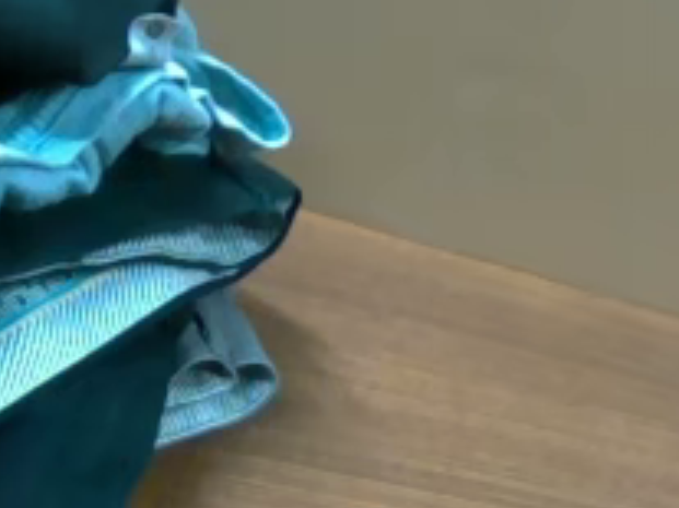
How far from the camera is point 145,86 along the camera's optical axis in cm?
33.8

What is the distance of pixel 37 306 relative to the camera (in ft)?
1.04

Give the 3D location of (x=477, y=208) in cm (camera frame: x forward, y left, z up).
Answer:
(61.3, -8.0, 2.6)

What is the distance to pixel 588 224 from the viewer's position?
23.98 inches

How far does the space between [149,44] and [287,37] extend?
249mm

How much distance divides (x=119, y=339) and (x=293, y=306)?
18.7 centimetres

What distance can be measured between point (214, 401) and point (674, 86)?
318 mm

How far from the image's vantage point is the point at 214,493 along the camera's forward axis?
38.1 centimetres

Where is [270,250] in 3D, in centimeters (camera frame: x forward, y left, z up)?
(41.5, 2.5, 0.0)

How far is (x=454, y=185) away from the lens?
60.9 centimetres

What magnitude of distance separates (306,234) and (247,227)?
190 millimetres

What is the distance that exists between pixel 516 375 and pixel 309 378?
0.11 meters

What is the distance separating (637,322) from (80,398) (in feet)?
1.24

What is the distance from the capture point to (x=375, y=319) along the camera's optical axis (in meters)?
0.53

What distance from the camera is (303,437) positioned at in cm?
42.5

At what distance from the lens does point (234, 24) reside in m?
0.58

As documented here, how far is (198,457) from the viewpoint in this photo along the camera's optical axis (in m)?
0.40

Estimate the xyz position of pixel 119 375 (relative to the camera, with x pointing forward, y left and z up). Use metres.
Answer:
(0.331, 0.065, -0.037)
